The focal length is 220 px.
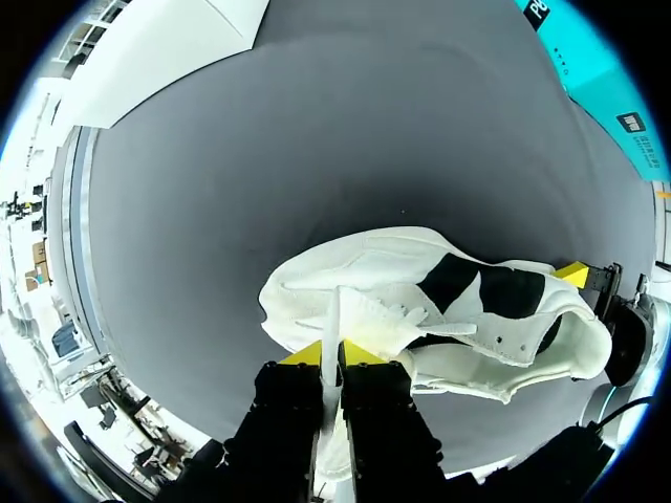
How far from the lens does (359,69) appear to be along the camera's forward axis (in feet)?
0.48

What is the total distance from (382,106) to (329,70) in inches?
2.47

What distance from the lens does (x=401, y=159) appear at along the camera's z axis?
0.16 metres

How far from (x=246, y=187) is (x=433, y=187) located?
0.16 m

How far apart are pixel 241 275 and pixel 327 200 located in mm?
110

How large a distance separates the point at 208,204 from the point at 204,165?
1.71 inches

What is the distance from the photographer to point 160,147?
193 mm

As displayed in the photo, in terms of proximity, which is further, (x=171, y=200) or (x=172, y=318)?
(x=172, y=318)

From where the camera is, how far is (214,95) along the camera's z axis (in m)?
0.17

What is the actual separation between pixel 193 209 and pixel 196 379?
0.865 ft

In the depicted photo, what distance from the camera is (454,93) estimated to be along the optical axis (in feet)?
0.45

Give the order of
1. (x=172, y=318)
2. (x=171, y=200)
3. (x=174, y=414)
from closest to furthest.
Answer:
(x=171, y=200), (x=172, y=318), (x=174, y=414)

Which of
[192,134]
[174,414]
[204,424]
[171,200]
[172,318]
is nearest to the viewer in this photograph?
[192,134]

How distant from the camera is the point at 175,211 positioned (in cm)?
20.5

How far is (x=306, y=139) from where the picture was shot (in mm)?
168

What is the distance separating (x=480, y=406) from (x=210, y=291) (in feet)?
1.21

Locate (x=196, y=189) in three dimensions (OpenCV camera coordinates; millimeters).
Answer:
(-145, -72, 194)

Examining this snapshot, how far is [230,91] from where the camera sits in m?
0.17

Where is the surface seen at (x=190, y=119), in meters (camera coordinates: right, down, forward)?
(-0.166, -0.159, 0.180)

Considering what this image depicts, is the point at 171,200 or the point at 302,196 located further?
the point at 171,200

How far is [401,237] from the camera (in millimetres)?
162

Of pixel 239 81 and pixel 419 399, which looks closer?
pixel 239 81

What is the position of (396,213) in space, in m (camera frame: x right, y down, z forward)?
(0.050, -0.035, 0.170)
